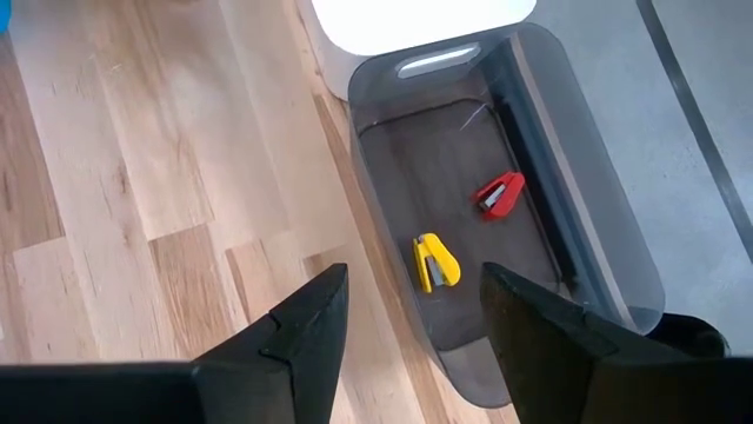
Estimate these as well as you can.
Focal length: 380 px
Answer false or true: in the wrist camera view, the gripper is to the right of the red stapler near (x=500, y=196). false
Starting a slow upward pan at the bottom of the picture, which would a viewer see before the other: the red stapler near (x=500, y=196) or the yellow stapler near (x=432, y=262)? the yellow stapler
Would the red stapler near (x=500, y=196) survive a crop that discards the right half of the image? no
